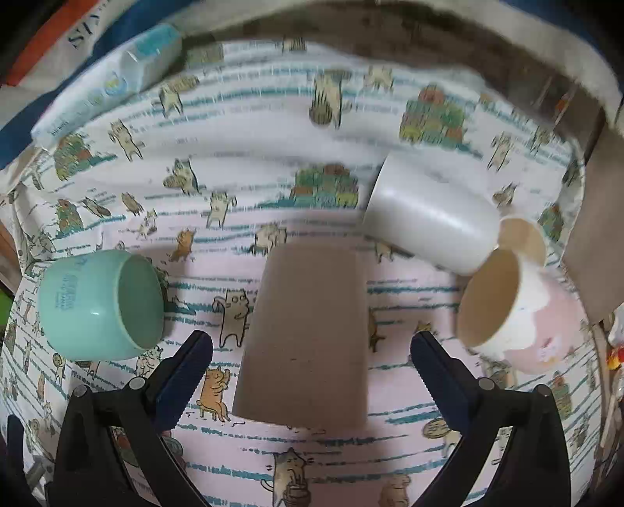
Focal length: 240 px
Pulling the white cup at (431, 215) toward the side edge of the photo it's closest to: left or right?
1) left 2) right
2) right
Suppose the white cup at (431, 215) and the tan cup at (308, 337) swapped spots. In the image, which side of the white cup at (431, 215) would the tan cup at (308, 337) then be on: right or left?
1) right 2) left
1) right
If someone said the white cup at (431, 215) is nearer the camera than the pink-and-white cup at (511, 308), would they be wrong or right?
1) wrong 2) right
1) wrong
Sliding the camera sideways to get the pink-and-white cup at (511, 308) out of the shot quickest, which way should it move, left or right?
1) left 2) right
1) left
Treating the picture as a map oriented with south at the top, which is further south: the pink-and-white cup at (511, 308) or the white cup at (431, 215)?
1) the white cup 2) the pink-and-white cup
1) the white cup
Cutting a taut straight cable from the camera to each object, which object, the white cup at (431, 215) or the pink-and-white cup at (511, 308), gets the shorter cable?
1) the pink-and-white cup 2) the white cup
1) the pink-and-white cup
